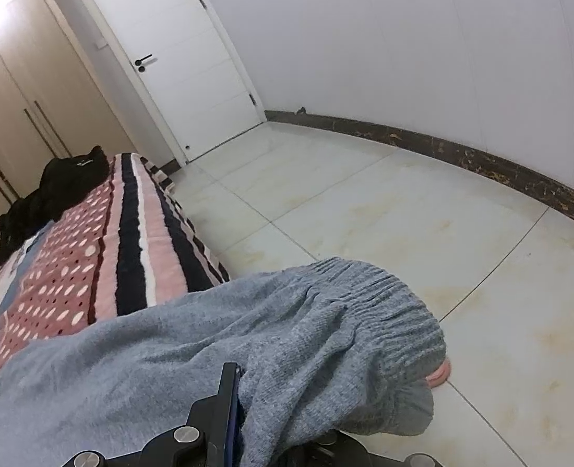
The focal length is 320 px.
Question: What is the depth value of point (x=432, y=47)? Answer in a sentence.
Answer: I'd estimate 0.99 metres.

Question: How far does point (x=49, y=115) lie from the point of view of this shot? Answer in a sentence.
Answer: The camera is 1.49 metres from point (x=49, y=115).

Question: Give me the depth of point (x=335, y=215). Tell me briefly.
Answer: Roughly 1.20 metres.

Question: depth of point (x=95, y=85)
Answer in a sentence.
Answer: It's roughly 1.59 metres from the lens.

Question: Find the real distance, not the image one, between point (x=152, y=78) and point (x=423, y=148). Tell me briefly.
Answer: Straight line: 2.07 metres.

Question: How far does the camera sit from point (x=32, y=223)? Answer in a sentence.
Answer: It's roughly 0.88 metres from the lens.

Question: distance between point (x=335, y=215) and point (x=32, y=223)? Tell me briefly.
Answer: Approximately 1.12 metres.

